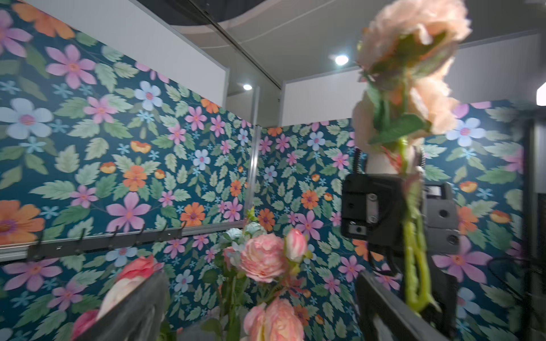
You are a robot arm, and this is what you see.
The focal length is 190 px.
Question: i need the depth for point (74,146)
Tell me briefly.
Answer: Around 52.2 centimeters.

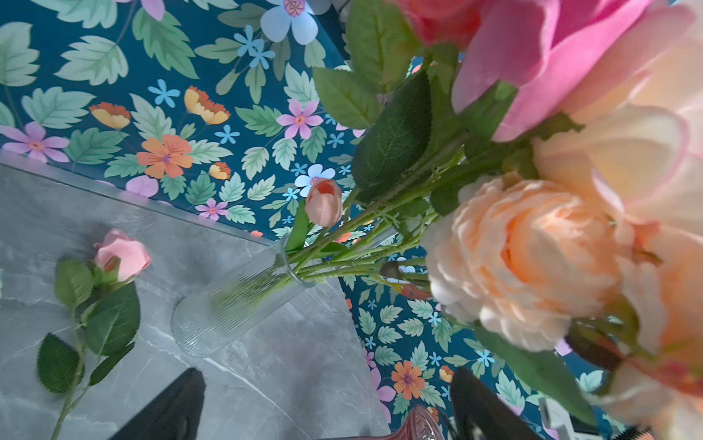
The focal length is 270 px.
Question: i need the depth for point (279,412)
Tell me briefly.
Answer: Around 41.8 centimeters.

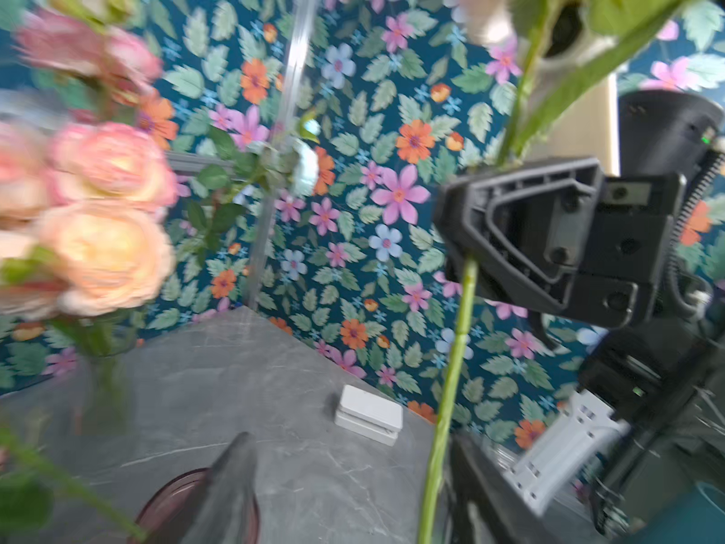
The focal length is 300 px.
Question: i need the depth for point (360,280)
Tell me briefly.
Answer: Around 86.6 centimeters.

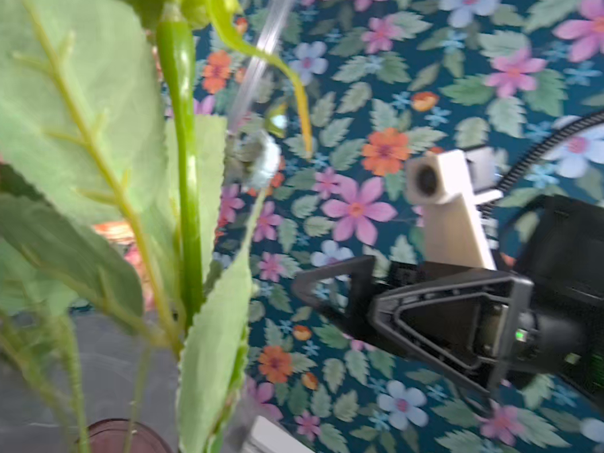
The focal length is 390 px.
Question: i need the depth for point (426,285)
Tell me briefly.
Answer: Around 24.3 centimeters.

